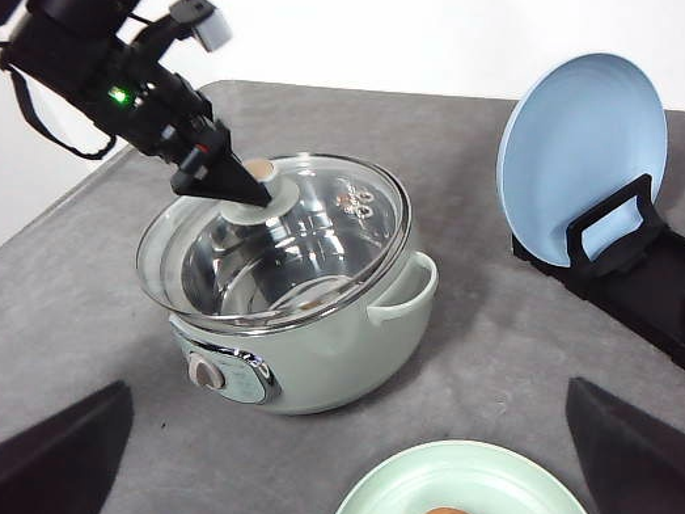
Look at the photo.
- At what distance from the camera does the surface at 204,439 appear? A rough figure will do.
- ~56 centimetres
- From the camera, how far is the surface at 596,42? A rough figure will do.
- ~75 centimetres
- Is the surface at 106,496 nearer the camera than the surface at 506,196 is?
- Yes
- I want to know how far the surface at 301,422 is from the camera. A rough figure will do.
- ~55 centimetres
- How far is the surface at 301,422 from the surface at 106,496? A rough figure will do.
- ~46 centimetres
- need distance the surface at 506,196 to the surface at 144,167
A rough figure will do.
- ~66 centimetres
